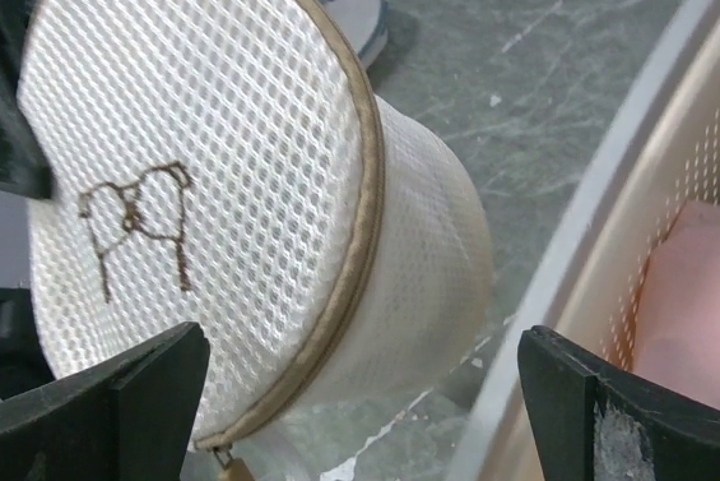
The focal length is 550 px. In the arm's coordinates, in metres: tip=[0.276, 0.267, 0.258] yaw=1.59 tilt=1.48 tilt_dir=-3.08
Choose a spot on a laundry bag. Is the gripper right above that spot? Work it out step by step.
Laundry bag: at (263, 212)
Going straight down, the gripper lands at: (362, 336)
Offset right in the picture ≈ -0.018 m
Offset up in the picture ≈ 0.029 m
Picture right, in the arm's axes = (cos(yaw), sin(yaw)) = (cos(1.59), sin(1.59)) = (-0.019, 1.000)
Picture up, in the arm's axes = (-sin(yaw), cos(yaw)) = (-1.000, -0.019)
Move = offset right × picture right + offset up × picture up = -0.018 × (-0.019, 1.000) + 0.029 × (-1.000, -0.019) = (-0.029, -0.019) m
New position = tip + move = (0.276, 0.267) + (-0.029, -0.019) = (0.247, 0.248) m
Distance to move = √((-0.029)² + (-0.019)²) = 0.035 m
Lined up (within 0.02 m)? 0.035 ≥ 0.02, so no
